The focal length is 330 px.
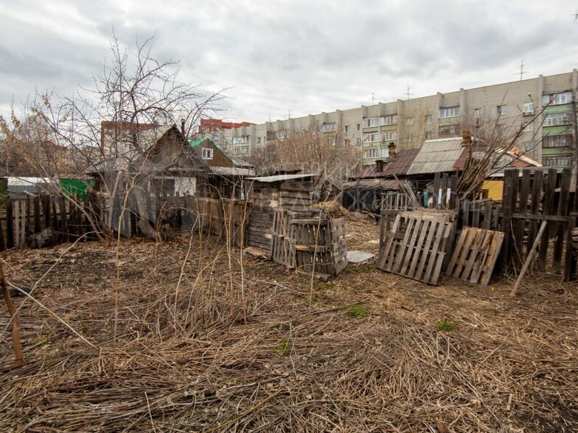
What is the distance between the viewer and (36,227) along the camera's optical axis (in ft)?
28.6

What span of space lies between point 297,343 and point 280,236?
3805 mm

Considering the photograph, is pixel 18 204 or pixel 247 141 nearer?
pixel 18 204

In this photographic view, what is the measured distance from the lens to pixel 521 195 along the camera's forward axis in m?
6.08

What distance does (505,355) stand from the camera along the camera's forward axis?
3.20m

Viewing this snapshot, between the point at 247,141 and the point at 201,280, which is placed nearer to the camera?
the point at 201,280

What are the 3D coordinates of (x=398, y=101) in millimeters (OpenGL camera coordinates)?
(15343, 16098, -46216)

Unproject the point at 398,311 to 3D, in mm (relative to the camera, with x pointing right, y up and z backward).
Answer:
(1468, -1280, -4426)

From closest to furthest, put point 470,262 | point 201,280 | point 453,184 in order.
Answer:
point 201,280
point 470,262
point 453,184

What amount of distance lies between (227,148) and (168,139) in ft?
6.19

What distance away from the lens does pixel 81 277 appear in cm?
599

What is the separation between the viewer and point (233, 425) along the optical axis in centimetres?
220

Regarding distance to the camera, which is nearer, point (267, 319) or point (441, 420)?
point (441, 420)

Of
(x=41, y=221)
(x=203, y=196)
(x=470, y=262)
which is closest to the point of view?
(x=470, y=262)

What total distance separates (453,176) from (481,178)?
28.9 inches

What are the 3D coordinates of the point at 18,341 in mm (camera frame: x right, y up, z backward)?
(-2200, -1019, -2742)

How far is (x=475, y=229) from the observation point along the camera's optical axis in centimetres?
612

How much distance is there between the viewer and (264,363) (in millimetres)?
2998

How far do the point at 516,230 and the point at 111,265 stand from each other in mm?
8010

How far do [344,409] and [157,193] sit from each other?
356 inches

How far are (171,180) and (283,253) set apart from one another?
5.27 meters

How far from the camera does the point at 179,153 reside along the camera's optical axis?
376 inches

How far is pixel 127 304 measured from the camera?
173 inches
